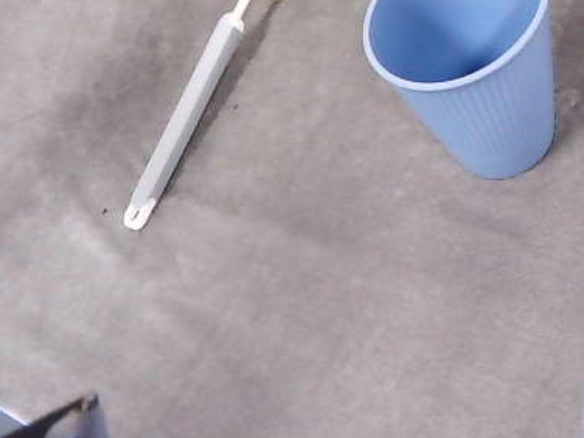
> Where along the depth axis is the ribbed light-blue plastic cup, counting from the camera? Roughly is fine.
35 cm
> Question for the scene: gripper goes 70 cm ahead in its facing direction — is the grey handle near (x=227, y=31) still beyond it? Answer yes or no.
No
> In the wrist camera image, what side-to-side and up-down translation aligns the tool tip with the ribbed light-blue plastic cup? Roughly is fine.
5 cm right, then 7 cm up
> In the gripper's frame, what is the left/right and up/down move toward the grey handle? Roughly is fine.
9 cm left, then 6 cm up
